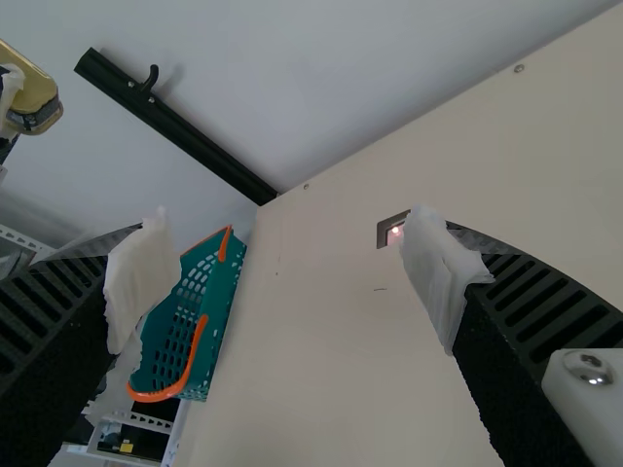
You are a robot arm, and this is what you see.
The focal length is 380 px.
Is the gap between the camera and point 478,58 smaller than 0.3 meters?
no
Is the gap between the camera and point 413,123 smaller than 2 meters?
yes
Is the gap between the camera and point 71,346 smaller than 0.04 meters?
no
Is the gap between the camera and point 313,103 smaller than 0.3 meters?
no
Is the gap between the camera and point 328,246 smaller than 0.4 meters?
no
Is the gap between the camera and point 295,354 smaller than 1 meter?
yes
